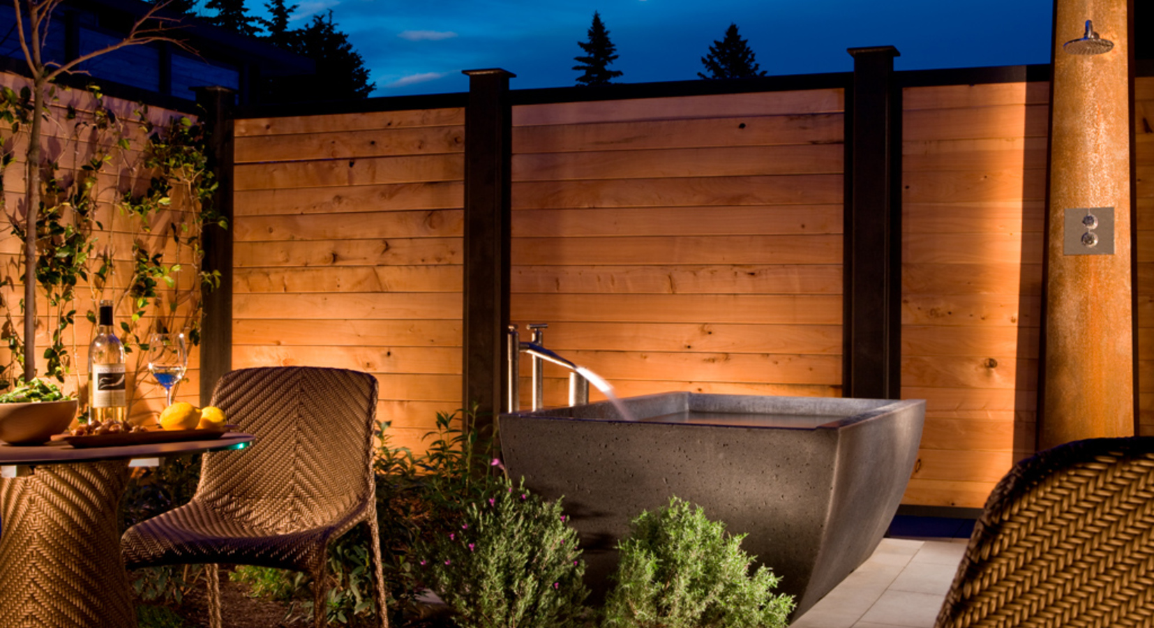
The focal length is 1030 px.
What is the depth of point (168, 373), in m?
2.234
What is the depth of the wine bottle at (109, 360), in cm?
208.2
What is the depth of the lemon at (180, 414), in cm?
202.1
